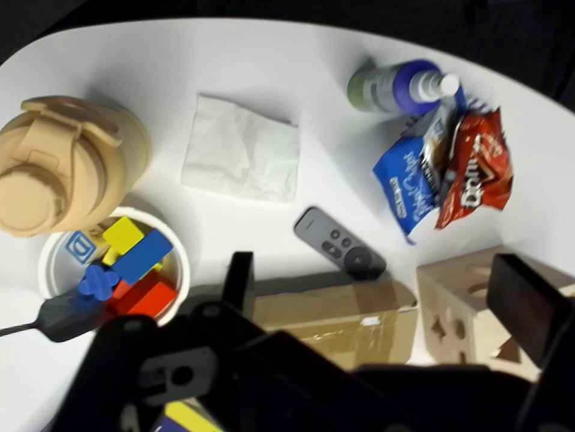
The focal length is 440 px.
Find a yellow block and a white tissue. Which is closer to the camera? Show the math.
Yellow block: pixel (123, 236), depth ~ 45.7 cm
White tissue: pixel (241, 150), depth ~ 51.3 cm
Depths: 45.7 < 51.3
Closer to the camera: yellow block
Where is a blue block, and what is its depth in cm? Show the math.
Location: (142, 257)
Opposite edges: (120, 277), (165, 237)
Span in the image = sqrt((165 - 120)**2 + (277 - 237)**2) = 60 px
Real span ~ 6.1 cm
Depth = focal length * real span / span in the image = 440 * 6.1 / 60 = 44.7 cm
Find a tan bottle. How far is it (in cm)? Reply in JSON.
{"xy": [50, 168], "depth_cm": 26.5}
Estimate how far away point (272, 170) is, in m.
0.52
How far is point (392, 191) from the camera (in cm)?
48.6
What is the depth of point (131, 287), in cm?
49.2
